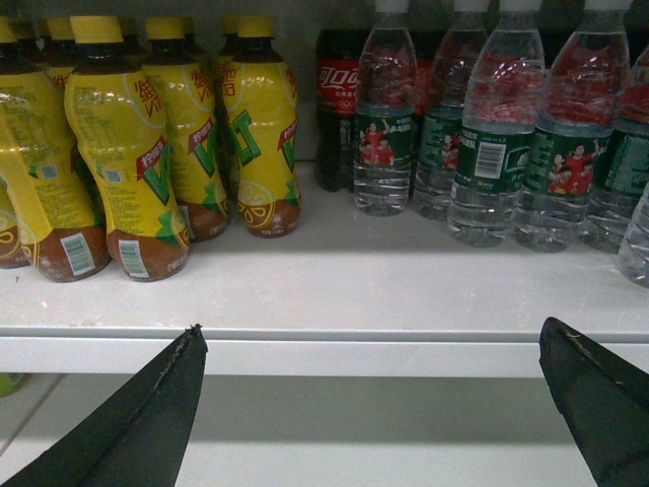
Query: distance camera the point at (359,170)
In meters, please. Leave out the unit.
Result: 0.459
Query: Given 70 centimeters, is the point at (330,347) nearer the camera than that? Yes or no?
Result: yes
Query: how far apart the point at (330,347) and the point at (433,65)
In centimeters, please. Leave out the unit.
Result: 29.6
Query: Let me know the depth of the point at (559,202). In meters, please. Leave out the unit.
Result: 0.376
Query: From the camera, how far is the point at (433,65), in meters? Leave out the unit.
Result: 0.405
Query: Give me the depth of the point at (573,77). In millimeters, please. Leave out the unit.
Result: 331
